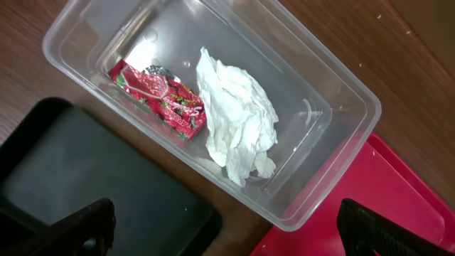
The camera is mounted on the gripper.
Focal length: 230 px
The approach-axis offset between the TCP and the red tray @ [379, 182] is 9 inches.
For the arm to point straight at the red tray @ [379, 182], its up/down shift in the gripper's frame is 7 inches down.
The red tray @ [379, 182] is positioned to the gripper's right.
